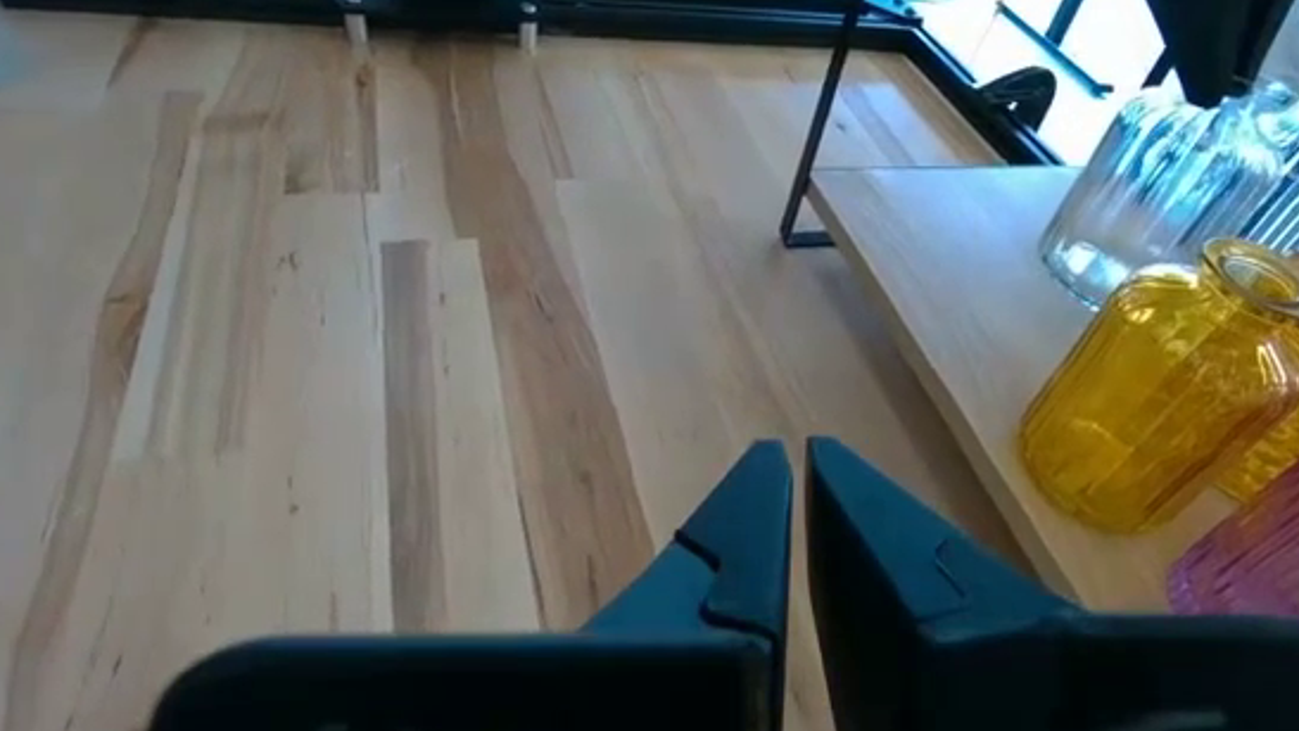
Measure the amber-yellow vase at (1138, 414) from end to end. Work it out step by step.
Physical size ≈ 10.3 cm
Edges: (1054, 499), (1289, 264)
Apparent size = √((1289 − 1054)² + (499 − 264)²) = 332 px
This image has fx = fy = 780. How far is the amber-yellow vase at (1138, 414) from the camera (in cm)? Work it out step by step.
Depth = focal length × physical size / apparent size = 780 × 10.3 / 332 = 24.2 cm
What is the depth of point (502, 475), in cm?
28.8
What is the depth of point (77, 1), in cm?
44.6
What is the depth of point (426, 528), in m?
0.268
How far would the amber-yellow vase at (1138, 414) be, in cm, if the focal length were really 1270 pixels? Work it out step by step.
Depth = focal length × physical size / apparent size = 1270 × 10.3 / 332 = 39.4 cm
